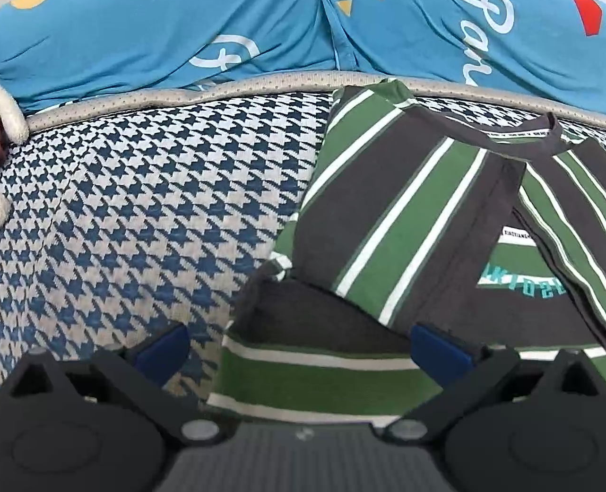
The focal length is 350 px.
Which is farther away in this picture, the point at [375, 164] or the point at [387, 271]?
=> I'd go with the point at [375, 164].
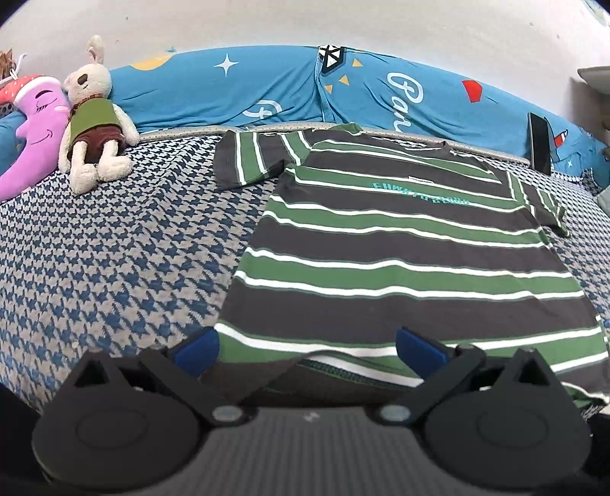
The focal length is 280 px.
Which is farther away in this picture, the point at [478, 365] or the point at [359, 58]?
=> I'd go with the point at [359, 58].
